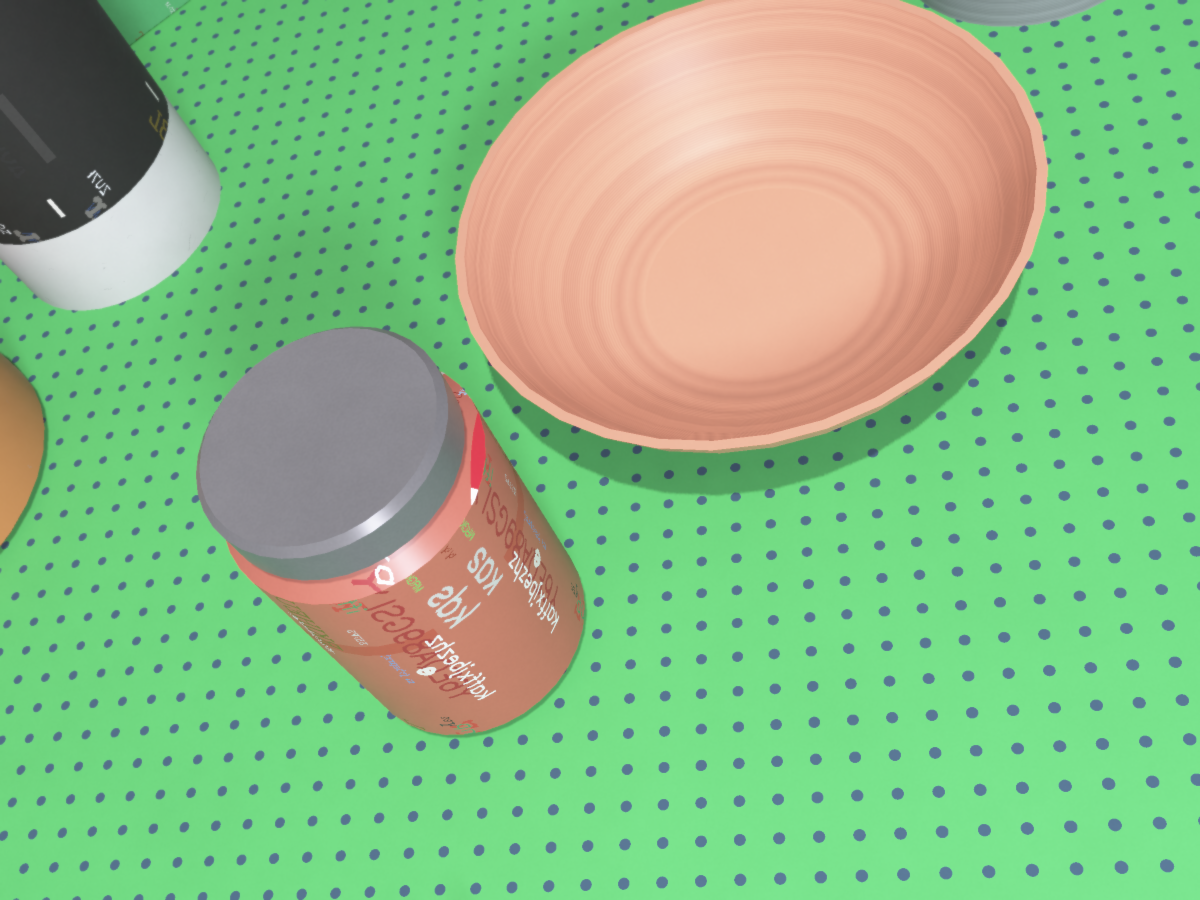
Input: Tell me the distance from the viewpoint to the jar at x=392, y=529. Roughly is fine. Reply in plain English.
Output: The photo places the jar at x=392, y=529 at a depth of 32 cm.
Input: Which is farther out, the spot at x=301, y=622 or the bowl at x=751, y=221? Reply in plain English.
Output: As for the spot at x=301, y=622 and the bowl at x=751, y=221, the farther away is the bowl at x=751, y=221.
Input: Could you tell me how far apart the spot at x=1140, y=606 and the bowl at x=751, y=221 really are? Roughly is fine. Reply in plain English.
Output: The distance from the spot at x=1140, y=606 to the bowl at x=751, y=221 is 18 cm.
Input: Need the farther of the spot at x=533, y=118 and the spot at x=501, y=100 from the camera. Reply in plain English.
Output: For the spot at x=533, y=118 versus the spot at x=501, y=100, the deeper object is the spot at x=501, y=100.
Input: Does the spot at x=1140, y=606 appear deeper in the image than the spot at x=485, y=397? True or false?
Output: False.
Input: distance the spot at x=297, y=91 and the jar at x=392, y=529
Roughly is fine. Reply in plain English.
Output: Measured in 3D, the distance from the spot at x=297, y=91 to the jar at x=392, y=529 is 32 cm.
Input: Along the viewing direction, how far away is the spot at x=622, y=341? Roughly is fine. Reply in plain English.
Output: The photo places the spot at x=622, y=341 at a depth of 46 cm.
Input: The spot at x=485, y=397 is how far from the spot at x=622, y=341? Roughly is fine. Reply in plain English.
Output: Going straight from the spot at x=622, y=341 to the spot at x=485, y=397 covers 5 cm.
